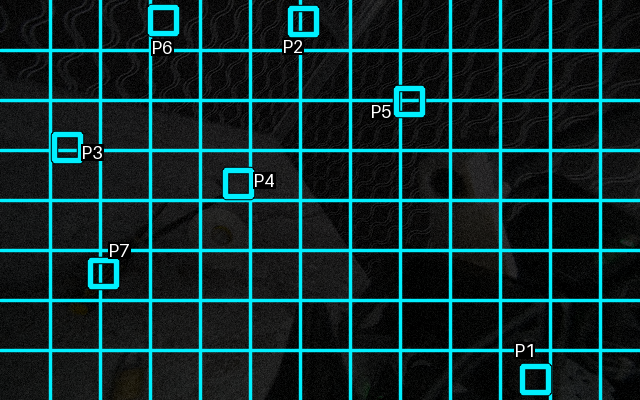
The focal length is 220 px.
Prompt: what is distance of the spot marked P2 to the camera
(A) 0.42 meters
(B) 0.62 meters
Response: B

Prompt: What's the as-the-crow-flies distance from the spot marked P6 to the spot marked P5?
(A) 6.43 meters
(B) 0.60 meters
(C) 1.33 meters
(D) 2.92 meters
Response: B

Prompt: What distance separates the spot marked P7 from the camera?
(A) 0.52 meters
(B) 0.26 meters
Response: B

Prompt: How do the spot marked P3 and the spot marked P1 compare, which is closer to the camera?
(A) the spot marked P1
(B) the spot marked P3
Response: A

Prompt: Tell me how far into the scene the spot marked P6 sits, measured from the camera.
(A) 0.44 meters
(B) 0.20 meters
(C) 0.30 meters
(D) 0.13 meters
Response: A

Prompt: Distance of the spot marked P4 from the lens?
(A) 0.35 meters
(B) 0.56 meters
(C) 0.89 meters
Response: B

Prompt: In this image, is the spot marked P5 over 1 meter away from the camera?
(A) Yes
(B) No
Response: B

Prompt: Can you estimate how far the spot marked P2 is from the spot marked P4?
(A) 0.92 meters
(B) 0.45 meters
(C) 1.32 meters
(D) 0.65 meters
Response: B

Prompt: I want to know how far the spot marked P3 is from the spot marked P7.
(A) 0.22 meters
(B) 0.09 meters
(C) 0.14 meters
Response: A

